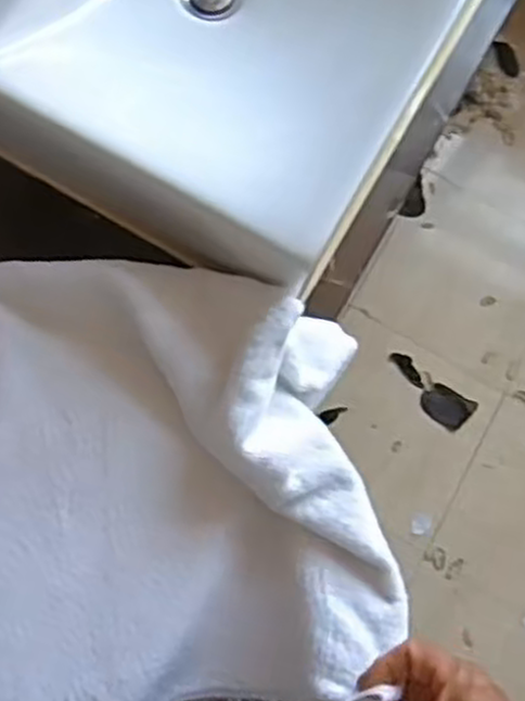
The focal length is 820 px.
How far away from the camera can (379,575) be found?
0.652m

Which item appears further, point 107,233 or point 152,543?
point 107,233

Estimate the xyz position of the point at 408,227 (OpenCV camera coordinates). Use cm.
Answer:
(26.6, -22.8, 151.2)

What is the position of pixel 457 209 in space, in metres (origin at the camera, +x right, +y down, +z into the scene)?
(0.358, -0.261, 1.524)

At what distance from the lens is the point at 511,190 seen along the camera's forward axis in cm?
153.9

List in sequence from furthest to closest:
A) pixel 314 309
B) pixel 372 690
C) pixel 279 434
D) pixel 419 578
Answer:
pixel 419 578, pixel 314 309, pixel 279 434, pixel 372 690

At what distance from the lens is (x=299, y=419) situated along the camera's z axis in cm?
68.1

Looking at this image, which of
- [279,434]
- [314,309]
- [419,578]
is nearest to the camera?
[279,434]

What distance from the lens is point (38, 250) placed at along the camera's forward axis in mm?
772

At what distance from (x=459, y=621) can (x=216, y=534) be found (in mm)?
813

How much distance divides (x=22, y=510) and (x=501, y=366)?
3.254 ft

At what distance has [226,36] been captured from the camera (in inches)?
31.06

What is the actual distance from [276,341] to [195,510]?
156mm

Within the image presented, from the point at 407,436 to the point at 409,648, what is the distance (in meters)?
0.854

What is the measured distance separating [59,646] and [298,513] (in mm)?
217

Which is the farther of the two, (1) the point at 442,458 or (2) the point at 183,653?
(1) the point at 442,458

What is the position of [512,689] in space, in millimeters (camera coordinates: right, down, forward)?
(385, 521, 1361)

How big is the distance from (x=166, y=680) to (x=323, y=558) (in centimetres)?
16.1

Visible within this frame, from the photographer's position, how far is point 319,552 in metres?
0.675

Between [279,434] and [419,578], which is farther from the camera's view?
[419,578]

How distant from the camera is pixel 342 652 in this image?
2.055 ft

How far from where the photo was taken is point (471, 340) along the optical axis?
1.477 meters

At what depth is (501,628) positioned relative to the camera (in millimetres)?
1370
